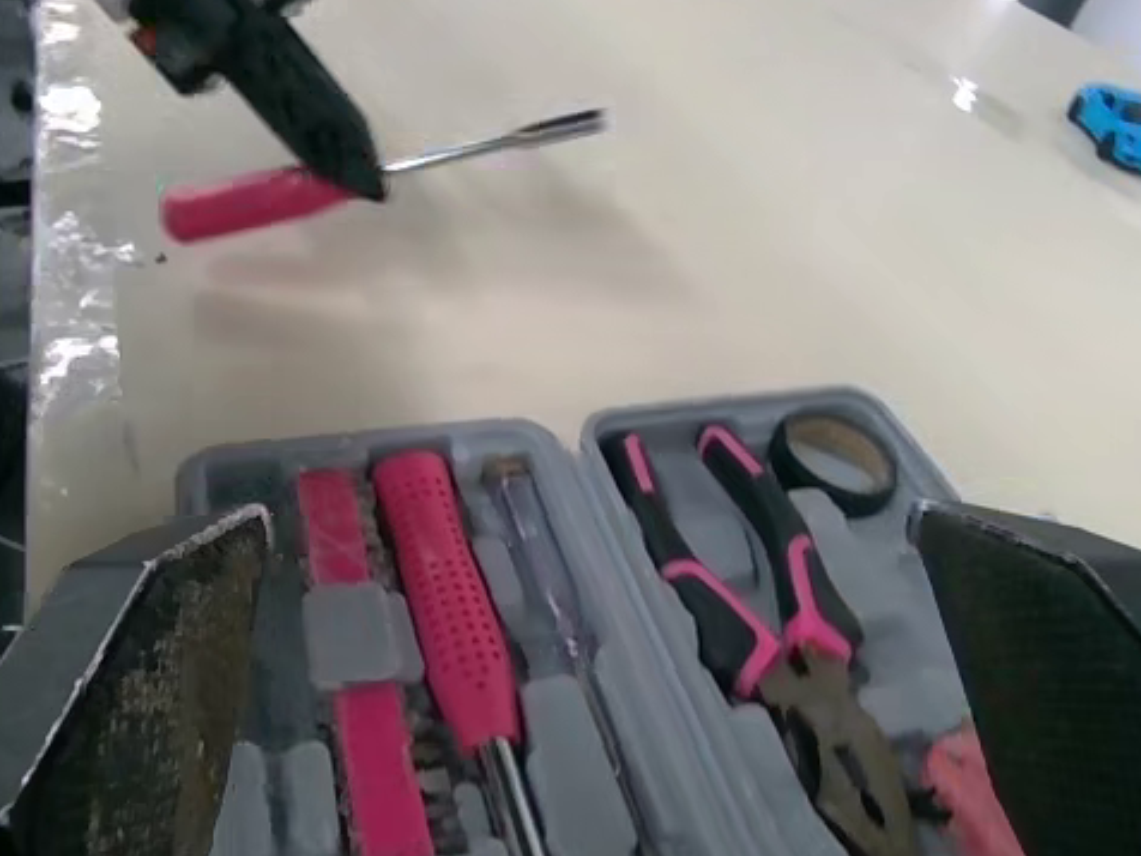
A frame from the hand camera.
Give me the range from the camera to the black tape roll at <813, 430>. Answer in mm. 312 mm
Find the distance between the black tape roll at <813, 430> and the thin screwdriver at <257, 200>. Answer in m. 0.221 m
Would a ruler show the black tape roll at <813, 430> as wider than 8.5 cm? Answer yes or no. no
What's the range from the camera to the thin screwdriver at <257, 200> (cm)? 35.6 cm
